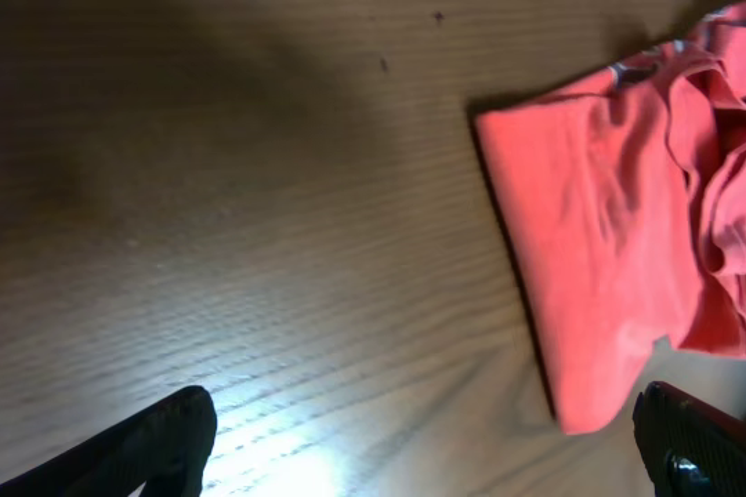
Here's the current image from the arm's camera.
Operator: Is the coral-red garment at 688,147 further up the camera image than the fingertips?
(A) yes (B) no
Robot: (A) yes
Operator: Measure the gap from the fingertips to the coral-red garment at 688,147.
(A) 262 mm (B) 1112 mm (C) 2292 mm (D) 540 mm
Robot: (A) 262 mm
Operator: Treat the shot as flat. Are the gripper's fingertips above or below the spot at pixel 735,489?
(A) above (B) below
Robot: (A) above
